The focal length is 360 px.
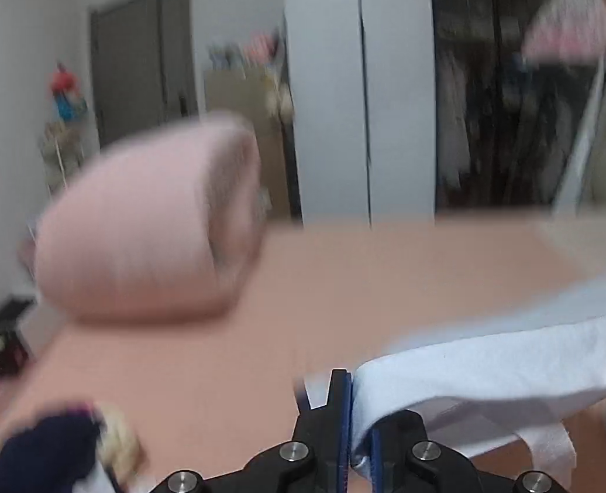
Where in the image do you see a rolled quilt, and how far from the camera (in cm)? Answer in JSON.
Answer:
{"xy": [145, 231], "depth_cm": 71.2}

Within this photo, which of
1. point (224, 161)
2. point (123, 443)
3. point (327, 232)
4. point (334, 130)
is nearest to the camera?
point (123, 443)

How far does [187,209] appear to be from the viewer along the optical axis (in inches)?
28.11

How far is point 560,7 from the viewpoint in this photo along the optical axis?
4.325 ft

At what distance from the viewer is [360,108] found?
1844mm

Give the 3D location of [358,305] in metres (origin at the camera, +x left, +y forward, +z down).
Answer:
(-0.134, 0.857, 0.142)

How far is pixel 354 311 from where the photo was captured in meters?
0.837

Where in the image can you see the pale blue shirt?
(567, 358)

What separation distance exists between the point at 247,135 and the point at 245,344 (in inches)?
25.65

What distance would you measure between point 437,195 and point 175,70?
2.005 meters

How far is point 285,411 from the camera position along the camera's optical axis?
1.933 feet

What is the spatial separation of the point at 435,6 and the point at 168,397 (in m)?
2.156

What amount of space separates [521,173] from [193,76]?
230.1cm

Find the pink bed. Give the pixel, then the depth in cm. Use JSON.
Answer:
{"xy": [420, 282], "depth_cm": 91.4}

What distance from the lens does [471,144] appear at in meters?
1.923

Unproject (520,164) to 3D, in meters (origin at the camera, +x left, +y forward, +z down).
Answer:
(-1.335, 1.933, -0.555)

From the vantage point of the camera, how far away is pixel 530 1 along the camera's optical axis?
151.1 cm

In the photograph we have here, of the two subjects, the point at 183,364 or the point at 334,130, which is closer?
the point at 183,364

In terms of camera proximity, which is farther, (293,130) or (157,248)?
(293,130)

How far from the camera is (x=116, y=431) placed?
0.451 m
